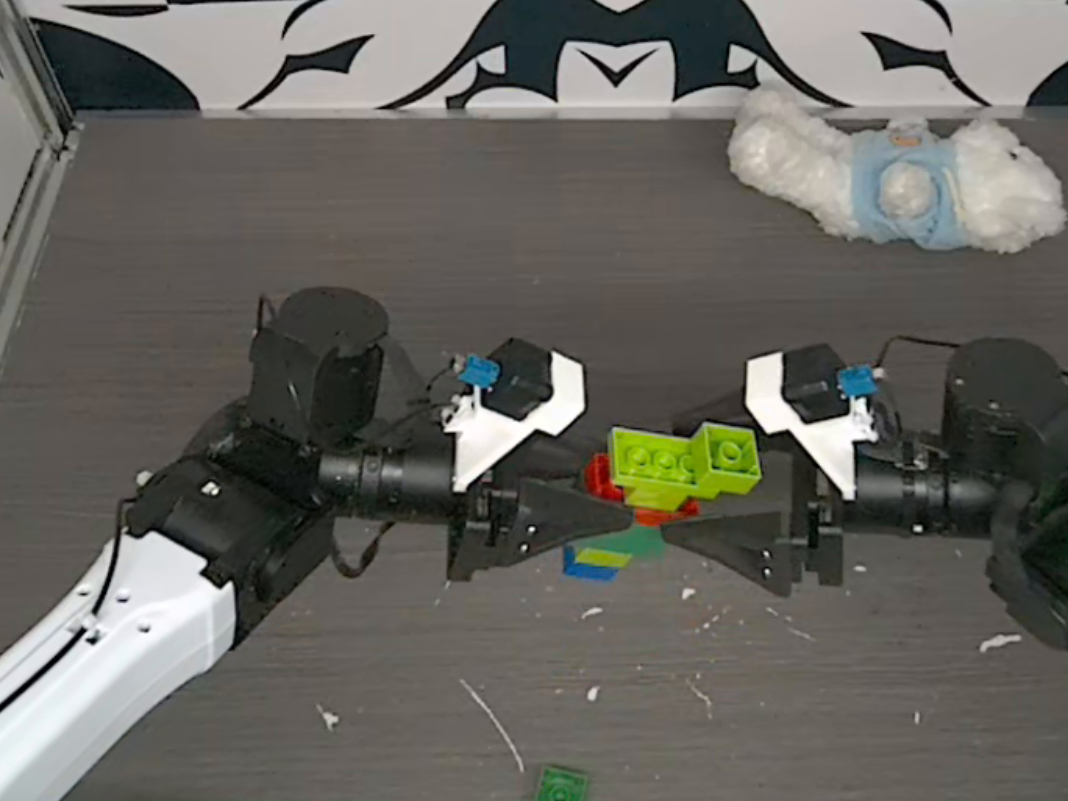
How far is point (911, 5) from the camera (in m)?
1.176
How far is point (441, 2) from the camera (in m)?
1.171
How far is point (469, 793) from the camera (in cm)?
81.8
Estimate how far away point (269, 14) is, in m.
1.174
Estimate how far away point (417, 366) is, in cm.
61.5
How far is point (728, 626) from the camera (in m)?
0.897
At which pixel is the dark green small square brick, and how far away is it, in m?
(561, 793), 0.802 m
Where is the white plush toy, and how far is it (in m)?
(903, 183), 1.012 m
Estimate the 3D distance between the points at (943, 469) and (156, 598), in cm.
41.2
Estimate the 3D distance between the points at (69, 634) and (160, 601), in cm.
3.9
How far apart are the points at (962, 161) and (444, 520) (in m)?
0.639
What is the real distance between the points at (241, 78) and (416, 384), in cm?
71.3
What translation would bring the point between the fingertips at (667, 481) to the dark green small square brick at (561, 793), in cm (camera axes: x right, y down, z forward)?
-6.3, 23.4, 10.9
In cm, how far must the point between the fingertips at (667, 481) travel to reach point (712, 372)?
10.2
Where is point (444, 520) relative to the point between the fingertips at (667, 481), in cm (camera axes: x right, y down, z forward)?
-12.6, 1.2, -4.4
